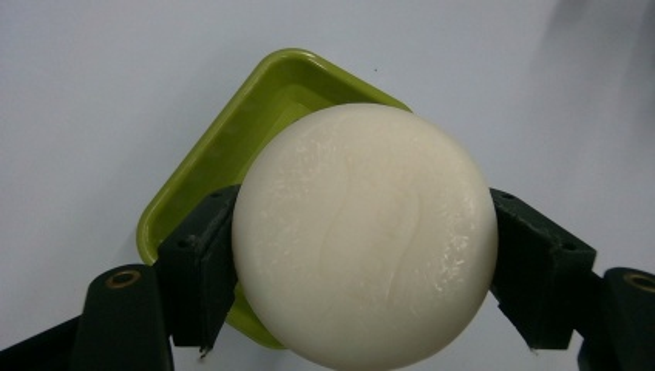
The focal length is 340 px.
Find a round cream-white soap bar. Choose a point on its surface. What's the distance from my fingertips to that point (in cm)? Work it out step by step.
Where the fingertips would meet: pixel (356, 208), depth: about 11.4 cm
Round cream-white soap bar: pixel (365, 232), depth: about 7.4 cm
Ahead = object depth - fingertip depth = 7.4 - 11.4 = -4.0 cm
Right of the fingertips: about -0.1 cm
Down from the fingertips: about 0.3 cm
Straight-line distance = sqrt(ahead^2 + right^2 + down^2) = sqrt((-4.0)^2 + (-0.1)^2 + 0.3^2) = 4.0 cm
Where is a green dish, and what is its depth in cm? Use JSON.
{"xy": [297, 84], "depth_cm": 19.3}
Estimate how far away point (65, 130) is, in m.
0.198
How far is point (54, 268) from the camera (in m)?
0.177
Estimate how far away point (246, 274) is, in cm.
7.5
